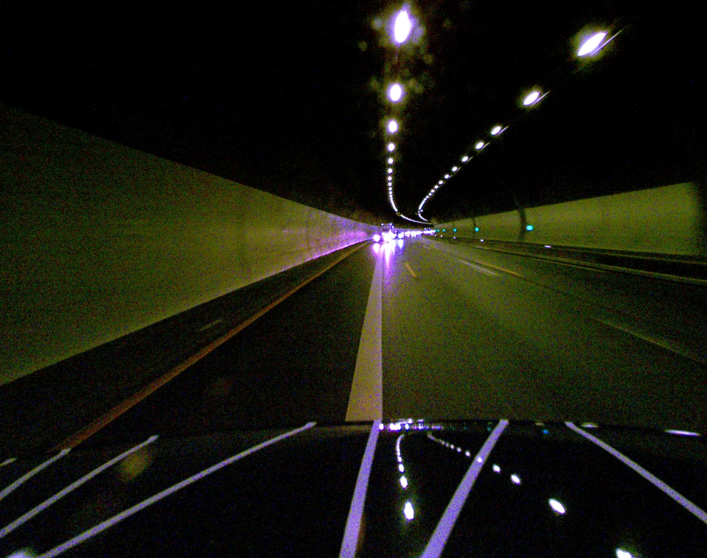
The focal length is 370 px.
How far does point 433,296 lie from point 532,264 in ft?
31.8

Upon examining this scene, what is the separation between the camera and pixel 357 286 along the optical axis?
37.4ft

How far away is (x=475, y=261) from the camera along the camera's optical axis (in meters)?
19.1

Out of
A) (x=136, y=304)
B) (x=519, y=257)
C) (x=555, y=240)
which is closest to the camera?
(x=136, y=304)

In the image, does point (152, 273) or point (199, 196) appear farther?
point (199, 196)

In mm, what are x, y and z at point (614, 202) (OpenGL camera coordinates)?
(14062, 4064, -18739)

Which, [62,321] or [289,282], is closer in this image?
[62,321]

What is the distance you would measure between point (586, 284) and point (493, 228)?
111ft

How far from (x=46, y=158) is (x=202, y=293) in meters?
4.52

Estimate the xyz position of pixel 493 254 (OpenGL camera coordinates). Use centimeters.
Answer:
(919, 159, -2352)

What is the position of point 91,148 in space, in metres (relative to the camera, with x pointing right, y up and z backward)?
(-3.62, 1.84, -5.29)

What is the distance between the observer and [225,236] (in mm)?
10412

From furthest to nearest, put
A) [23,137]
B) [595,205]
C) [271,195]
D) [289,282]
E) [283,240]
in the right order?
[595,205], [283,240], [271,195], [289,282], [23,137]

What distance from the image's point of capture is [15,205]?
4.53 m

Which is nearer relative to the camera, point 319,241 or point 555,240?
point 319,241

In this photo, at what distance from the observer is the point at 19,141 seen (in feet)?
14.2

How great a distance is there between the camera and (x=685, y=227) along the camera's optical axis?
14342 mm

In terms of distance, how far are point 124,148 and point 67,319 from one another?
8.60 feet

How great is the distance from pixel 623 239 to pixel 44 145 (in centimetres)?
2253

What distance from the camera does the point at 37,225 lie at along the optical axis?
4855 millimetres

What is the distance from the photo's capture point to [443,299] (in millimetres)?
9004

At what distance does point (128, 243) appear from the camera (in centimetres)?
655

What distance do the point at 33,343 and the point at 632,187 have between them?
2168 cm
